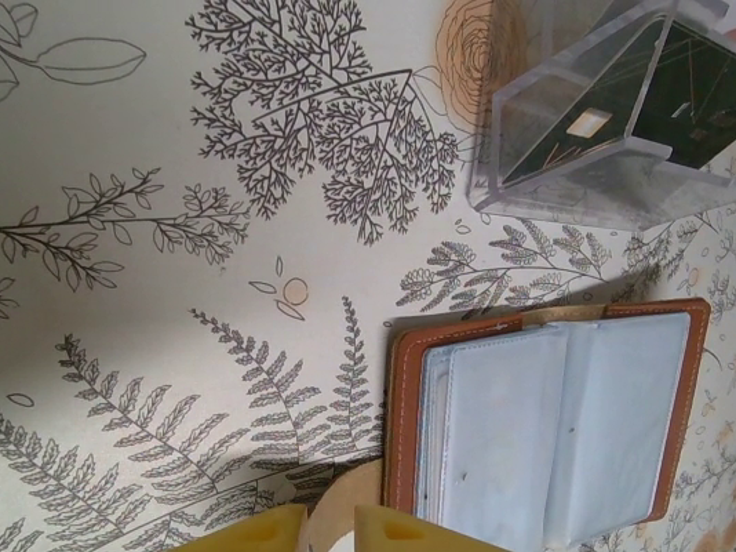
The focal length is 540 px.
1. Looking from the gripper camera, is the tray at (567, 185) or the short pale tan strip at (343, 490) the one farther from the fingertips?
the tray
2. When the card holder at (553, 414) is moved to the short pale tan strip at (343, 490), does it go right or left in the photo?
left
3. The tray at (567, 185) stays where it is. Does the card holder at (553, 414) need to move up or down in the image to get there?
up
